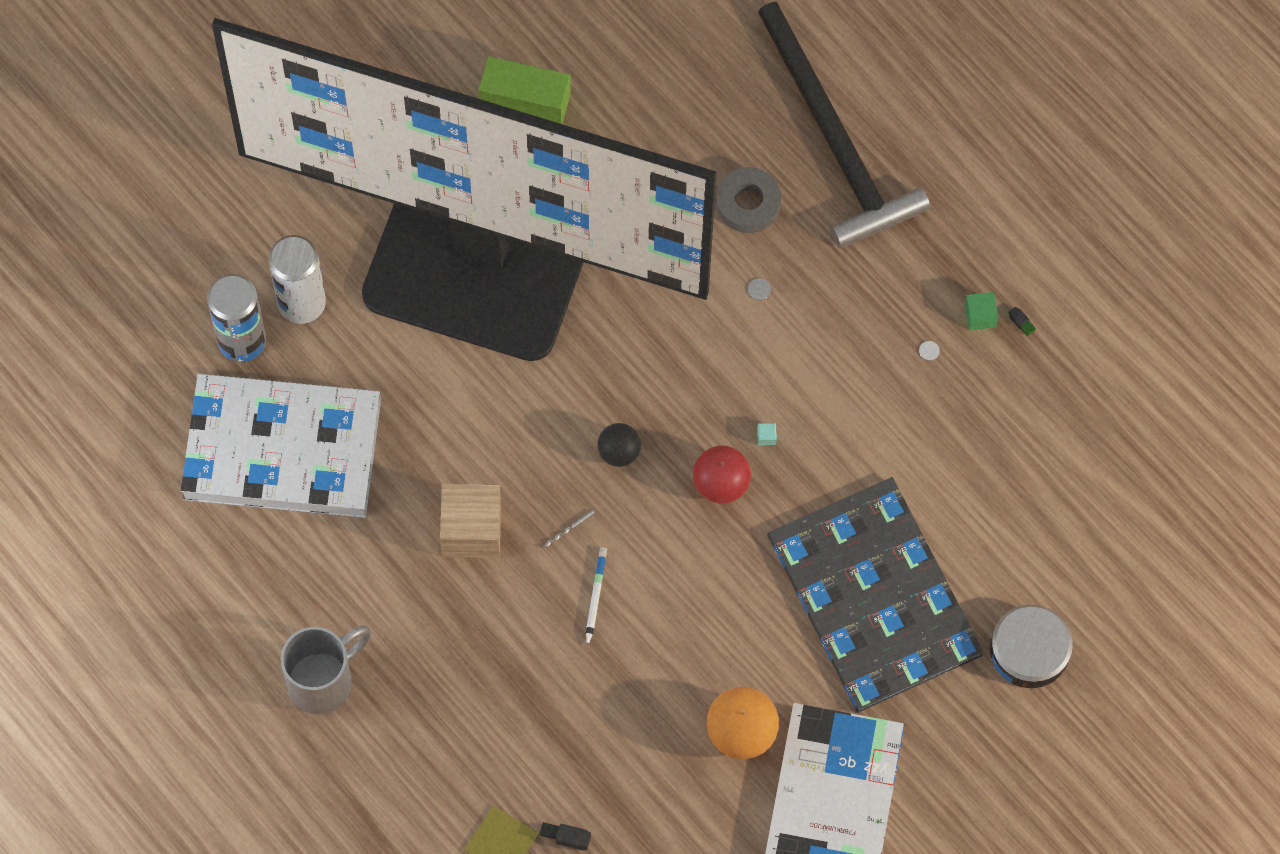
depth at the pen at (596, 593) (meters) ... 4.34
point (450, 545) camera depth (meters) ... 4.32
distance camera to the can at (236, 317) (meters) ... 4.31
